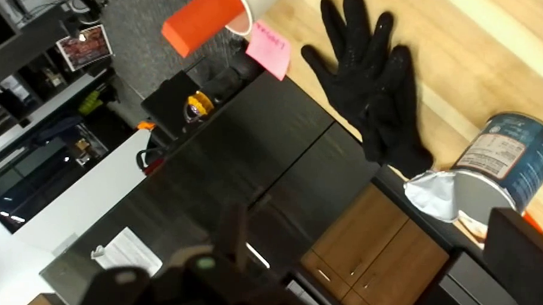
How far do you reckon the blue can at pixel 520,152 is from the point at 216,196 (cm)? 218.6 cm
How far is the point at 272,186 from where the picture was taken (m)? 2.597 m
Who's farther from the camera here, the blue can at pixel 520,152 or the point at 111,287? the blue can at pixel 520,152
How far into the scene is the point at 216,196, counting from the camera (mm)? 2489 mm
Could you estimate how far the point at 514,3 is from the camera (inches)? 13.4 in
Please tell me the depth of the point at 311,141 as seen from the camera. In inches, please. 108.1 in
